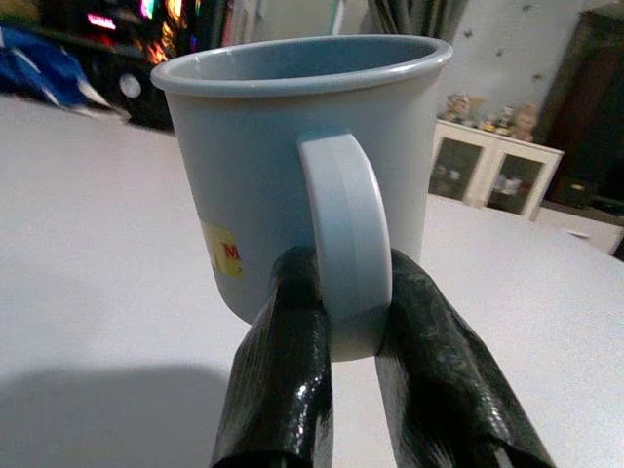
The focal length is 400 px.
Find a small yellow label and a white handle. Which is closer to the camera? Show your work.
Small yellow label: at (226, 260), depth ≈ 12.4 cm
White handle: at (352, 239), depth ≈ 6.6 cm
Comparison: 6.6 < 12.4
Closer: white handle
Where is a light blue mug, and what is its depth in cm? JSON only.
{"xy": [304, 134], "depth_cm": 8.7}
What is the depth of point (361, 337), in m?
0.072
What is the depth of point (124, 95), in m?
0.961
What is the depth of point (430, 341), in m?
0.061
